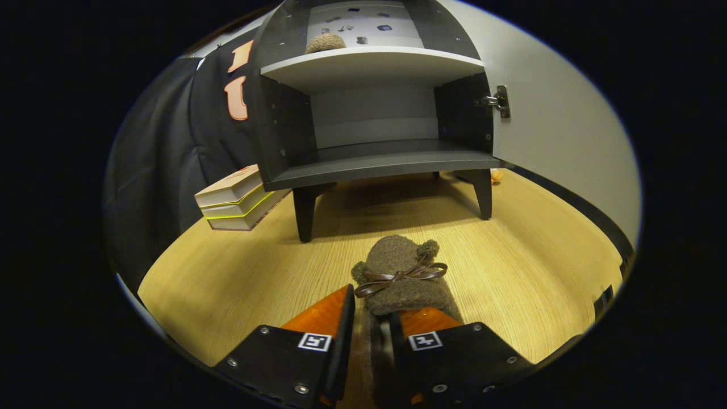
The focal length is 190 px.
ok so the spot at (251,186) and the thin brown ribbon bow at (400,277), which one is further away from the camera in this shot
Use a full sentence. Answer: Of the spot at (251,186) and the thin brown ribbon bow at (400,277), the camera is farther from the spot at (251,186).
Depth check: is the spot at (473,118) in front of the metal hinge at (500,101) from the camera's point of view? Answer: no
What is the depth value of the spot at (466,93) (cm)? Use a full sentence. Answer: In this image, the depth of the spot at (466,93) is roughly 23.0 cm.
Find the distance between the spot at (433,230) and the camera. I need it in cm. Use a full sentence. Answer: Measured from the camera, the spot at (433,230) is 26.0 cm away.
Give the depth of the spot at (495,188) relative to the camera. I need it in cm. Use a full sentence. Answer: Relative to the camera, the spot at (495,188) sits at a depth of 36.0 cm.
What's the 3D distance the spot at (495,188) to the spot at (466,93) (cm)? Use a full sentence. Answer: A straight line from the spot at (495,188) to the spot at (466,93) would be 25.4 cm long.
